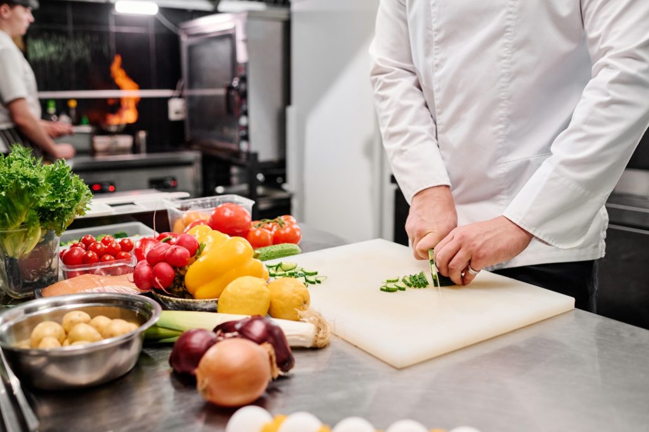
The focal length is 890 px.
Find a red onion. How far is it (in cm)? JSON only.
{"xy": [260, 336], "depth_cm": 102.6}
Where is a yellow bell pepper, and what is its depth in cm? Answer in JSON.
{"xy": [222, 265], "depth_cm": 119.2}
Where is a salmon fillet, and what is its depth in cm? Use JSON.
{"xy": [92, 285], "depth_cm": 126.2}
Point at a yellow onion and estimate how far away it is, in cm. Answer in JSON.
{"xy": [234, 372], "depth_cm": 96.7}
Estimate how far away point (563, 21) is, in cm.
136.4
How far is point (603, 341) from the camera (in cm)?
116.4
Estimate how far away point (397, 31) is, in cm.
158.4
